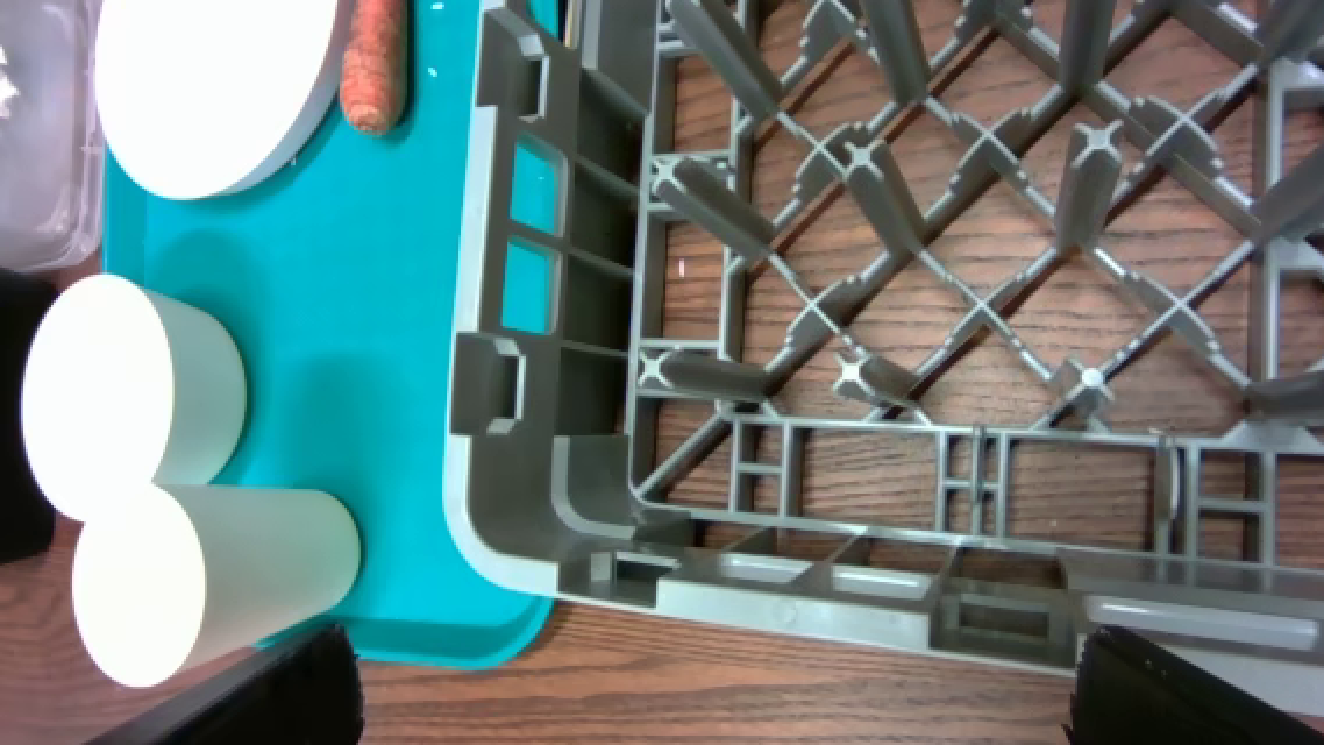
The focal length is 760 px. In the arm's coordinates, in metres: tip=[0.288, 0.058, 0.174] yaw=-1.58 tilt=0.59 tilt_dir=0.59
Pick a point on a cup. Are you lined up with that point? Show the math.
Cup: pixel (198, 583)
Spot straight below the gripper: (892, 520)
Offset right in the image ≈ -0.240 m
Offset up in the image ≈ -0.029 m
Image right, in the arm's axes = (cos(yaw), sin(yaw)) = (cos(-1.58), sin(-1.58)) = (-0.009, -1.000)
Image up, in the arm's axes = (-sin(yaw), cos(yaw)) = (1.000, -0.009)
Move = offset right × image right + offset up × image up = -0.240 × (-0.009, -1.000) + (-0.029) × (1.000, -0.009) = (-0.027, 0.240) m
Goal = tip + move = (0.288, 0.058) + (-0.027, 0.240) = (0.261, 0.298) m
Length of the move = √((-0.027)² + 0.240²) = 0.242 m
Lined up (within 0.02 m)? 0.242 ≥ 0.02, so no
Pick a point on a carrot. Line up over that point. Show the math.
Carrot: pixel (378, 54)
Spot straight below the gripper: (892, 520)
Offset right in the image ≈ -0.225 m
Offset up in the image ≈ 0.195 m
Image right, in the arm's axes = (cos(yaw), sin(yaw)) = (cos(-1.58), sin(-1.58)) = (-0.009, -1.000)
Image up, in the arm's axes = (-sin(yaw), cos(yaw)) = (1.000, -0.009)
Move = offset right × image right + offset up × image up = -0.225 × (-0.009, -1.000) + 0.195 × (1.000, -0.009) = (0.197, 0.223) m
Goal = tip + move = (0.288, 0.058) + (0.197, 0.223) = (0.485, 0.281) m
Length of the move = √(0.197² + 0.223²) = 0.298 m
Lined up to begin with (within 0.02 m)? 0.298 ≥ 0.02, so no
